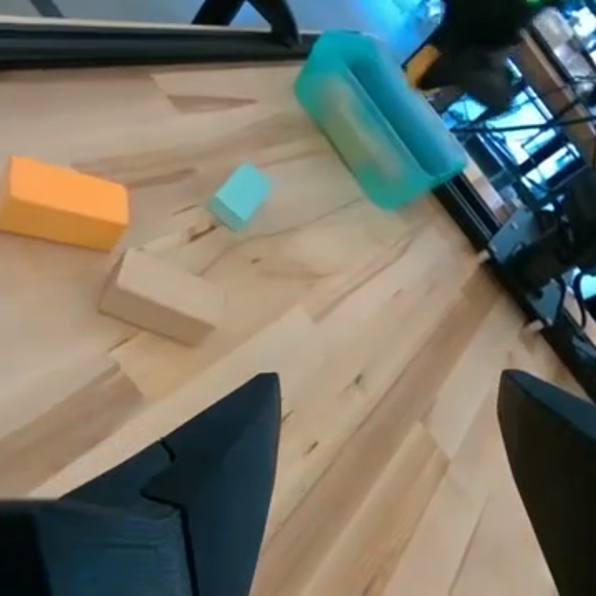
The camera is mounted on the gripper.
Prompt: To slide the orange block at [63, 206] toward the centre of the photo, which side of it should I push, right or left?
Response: left

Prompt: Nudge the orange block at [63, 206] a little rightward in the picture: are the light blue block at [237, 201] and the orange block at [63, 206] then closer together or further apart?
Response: closer together

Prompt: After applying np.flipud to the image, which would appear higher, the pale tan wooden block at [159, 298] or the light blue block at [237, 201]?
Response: the pale tan wooden block

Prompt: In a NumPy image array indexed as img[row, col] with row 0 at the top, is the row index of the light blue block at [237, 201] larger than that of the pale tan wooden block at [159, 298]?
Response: no

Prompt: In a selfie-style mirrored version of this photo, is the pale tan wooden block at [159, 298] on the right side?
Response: yes

